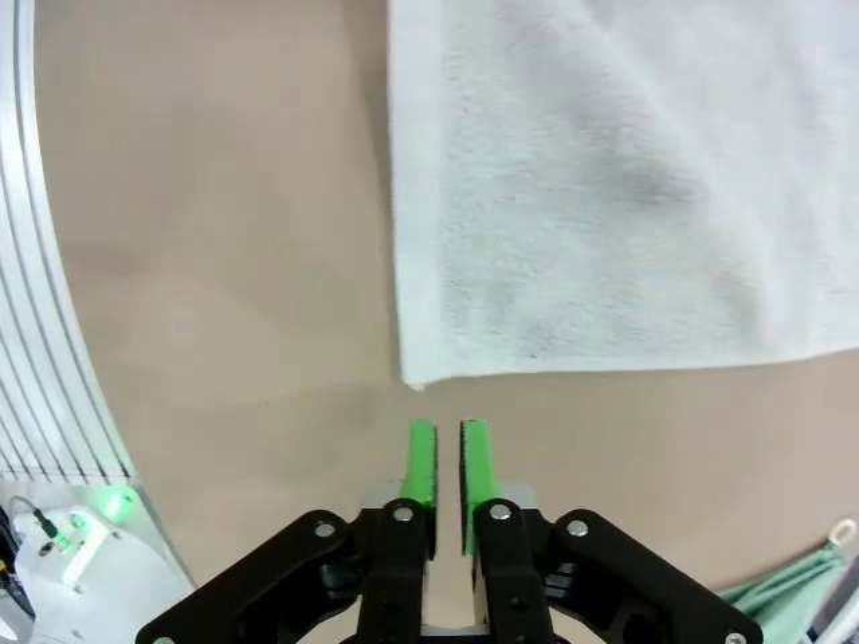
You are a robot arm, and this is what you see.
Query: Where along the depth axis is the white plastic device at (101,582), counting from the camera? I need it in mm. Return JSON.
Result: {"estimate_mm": 334}
